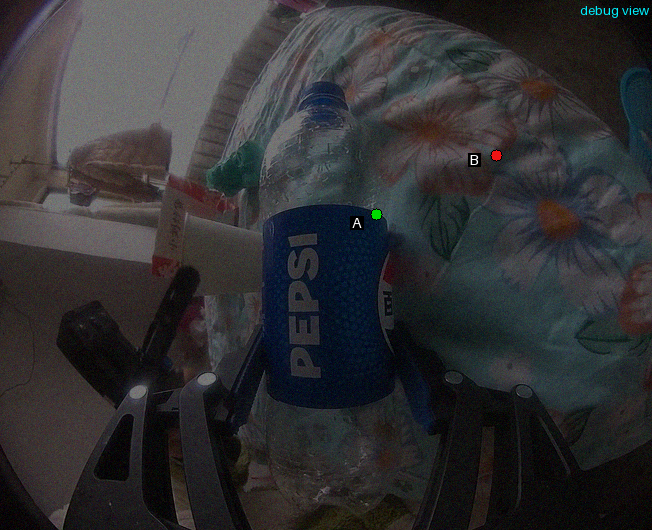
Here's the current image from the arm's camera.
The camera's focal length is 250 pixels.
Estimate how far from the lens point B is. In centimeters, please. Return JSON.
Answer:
{"estimate_cm": 8.2}
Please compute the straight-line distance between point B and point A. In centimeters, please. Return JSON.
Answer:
{"estimate_cm": 6.1}
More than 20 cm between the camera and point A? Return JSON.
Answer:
{"estimate": false}
